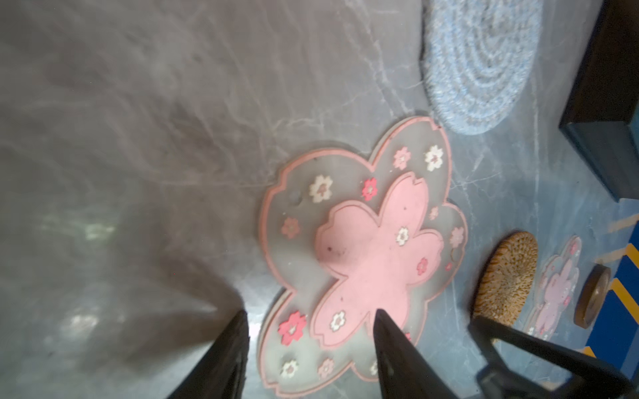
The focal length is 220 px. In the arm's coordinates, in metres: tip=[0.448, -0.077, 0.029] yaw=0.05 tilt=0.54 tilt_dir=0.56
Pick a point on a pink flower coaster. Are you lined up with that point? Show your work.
Pink flower coaster: pixel (369, 250)
Going straight down, the gripper lands at: (295, 304)
Error right in the image ≈ 0.043 m
Error up in the image ≈ 0.017 m
Image right, in the arm's axes = (cos(yaw), sin(yaw)) = (cos(0.05), sin(0.05)) = (0.999, 0.050)
Image up, in the arm's axes = (-sin(yaw), cos(yaw)) = (-0.050, 0.999)
Move = error right × image right + error up × image up = 0.043 × (0.999, 0.050) + 0.017 × (-0.050, 0.999) = (0.042, 0.019) m
Target = tip + move = (0.448, -0.077) + (0.042, 0.019) = (0.490, -0.058) m
Length of the move = √(0.042² + 0.019²) = 0.046 m
Lined up (within 0.02 m)? 0.046 ≥ 0.02, so no
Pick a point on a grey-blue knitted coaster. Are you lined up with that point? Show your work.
Grey-blue knitted coaster: pixel (480, 35)
Going straight down, the gripper lands at: (295, 304)
Error right in the image ≈ 0.108 m
Error up in the image ≈ 0.124 m
Image right, in the arm's axes = (cos(yaw), sin(yaw)) = (cos(0.05), sin(0.05)) = (0.999, 0.050)
Image up, in the arm's axes = (-sin(yaw), cos(yaw)) = (-0.050, 0.999)
Move = error right × image right + error up × image up = 0.108 × (0.999, 0.050) + 0.124 × (-0.050, 0.999) = (0.102, 0.129) m
Target = tip + move = (0.448, -0.077) + (0.102, 0.129) = (0.550, 0.052) m
Length of the move = √(0.102² + 0.129²) = 0.164 m
Lined up (within 0.02 m)? 0.164 ≥ 0.02, so no
